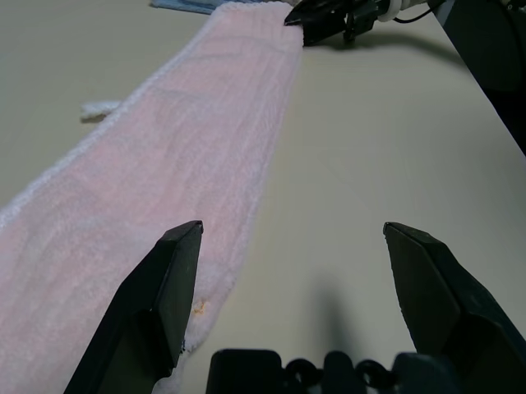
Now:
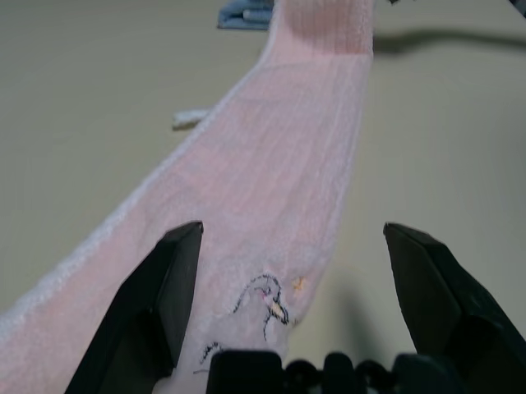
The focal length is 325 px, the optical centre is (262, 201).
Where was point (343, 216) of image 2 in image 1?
[255, 227]
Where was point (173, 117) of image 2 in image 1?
[81, 108]
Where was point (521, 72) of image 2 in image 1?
[435, 84]
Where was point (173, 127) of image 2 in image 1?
[81, 119]
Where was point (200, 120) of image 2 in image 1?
[110, 112]
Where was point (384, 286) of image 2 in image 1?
[289, 305]
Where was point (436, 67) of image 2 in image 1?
[363, 71]
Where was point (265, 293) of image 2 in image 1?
hidden
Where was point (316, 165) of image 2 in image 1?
[232, 171]
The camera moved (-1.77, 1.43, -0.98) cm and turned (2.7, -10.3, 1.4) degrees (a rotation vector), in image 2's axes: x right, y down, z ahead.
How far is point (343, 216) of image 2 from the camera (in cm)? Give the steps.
In image 1: (255, 227)
Lens distortion: small
Corrected for the turn = (255, 227) rotated by (-2.7, 10.3, -1.4) degrees = (315, 242)
Shift in x = 315 - 343 = -28 px
Pixels from centre = 315 - 262 = 53 px
Depth = (focal length * move right - pixels from centre * move ahead) / shift = (325 * (-1.77) - 53 * (-0.98)) / (-28) = (-575.25 - (-51.94)) / (-28) = -523.31 / (-28) = 18.7 cm
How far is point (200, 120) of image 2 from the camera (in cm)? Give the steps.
In image 1: (110, 112)
Lens distortion: small
Corrected for the turn = (110, 112) rotated by (-2.7, 10.3, -1.4) degrees = (176, 136)
Shift in x = 176 - 200 = -24 px
Pixels from centre = 176 - 262 = -86 px
Depth = (focal length * move right - pixels from centre * move ahead) / shift = (325 * (-1.77) - (-86) * (-0.98)) / (-24) = (-575.25 - 84.28) / (-24) = -659.53 / (-24) = 27.5 cm
